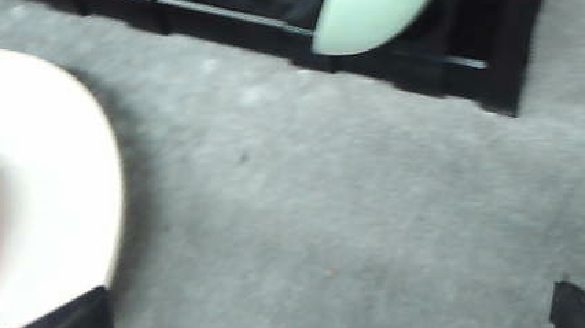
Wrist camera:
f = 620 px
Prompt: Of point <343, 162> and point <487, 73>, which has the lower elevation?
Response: point <343, 162>

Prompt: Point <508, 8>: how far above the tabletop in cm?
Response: 6.3 centimeters

